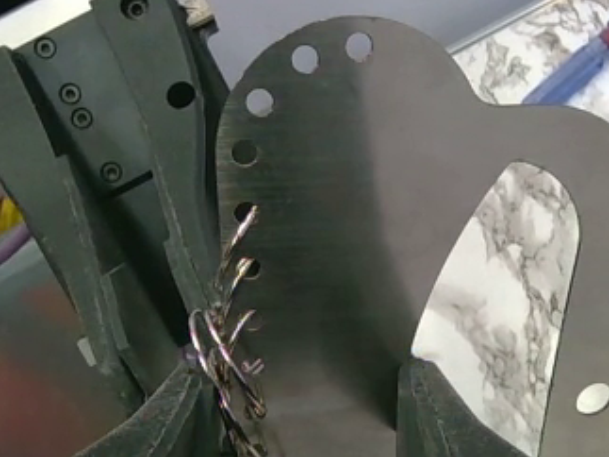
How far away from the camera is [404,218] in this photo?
121 mm

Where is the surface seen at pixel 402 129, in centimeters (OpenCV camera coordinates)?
(1.5, -1.5, 11.5)

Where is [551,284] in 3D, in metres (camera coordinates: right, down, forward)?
(0.162, 0.036, 0.475)

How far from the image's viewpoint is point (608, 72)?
553 millimetres

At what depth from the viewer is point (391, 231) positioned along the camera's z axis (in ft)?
0.399

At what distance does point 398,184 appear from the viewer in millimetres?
118

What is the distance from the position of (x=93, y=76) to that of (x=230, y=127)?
0.402 ft

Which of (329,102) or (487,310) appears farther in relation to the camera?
(487,310)

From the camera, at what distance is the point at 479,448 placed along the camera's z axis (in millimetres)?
91

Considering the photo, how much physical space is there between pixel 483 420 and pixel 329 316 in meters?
0.347

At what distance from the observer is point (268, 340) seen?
132 millimetres

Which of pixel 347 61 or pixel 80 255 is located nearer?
pixel 347 61

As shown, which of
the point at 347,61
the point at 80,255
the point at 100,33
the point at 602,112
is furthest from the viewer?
the point at 602,112

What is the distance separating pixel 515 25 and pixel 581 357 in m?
0.556

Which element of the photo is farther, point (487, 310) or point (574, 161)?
point (487, 310)

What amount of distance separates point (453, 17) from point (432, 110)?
628mm

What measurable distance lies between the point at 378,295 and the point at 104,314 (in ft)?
0.222

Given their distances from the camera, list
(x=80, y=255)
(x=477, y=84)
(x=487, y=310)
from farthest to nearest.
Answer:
1. (x=477, y=84)
2. (x=487, y=310)
3. (x=80, y=255)

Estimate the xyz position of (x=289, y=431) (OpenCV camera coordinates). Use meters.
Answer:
(-0.003, 0.039, 0.142)

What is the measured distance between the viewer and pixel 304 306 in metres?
0.128

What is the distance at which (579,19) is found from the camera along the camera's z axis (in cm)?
60.3

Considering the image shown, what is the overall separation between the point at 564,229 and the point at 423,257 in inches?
15.80

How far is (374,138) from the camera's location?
0.115 meters
